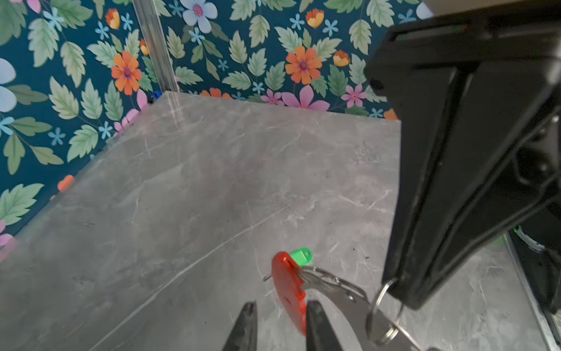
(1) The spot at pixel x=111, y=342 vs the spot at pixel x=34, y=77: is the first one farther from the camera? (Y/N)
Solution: N
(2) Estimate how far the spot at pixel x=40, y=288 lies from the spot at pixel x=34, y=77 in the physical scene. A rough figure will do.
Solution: about 302 mm
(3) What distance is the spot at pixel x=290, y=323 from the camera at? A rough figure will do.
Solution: about 328 mm
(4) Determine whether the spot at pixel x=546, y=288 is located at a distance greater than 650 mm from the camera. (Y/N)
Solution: N
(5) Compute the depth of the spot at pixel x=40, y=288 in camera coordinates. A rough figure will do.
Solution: about 359 mm
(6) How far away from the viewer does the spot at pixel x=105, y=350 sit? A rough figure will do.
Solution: about 313 mm
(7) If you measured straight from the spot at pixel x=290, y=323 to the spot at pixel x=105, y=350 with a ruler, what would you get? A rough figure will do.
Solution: about 212 mm
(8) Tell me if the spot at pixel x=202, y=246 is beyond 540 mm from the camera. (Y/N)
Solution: N
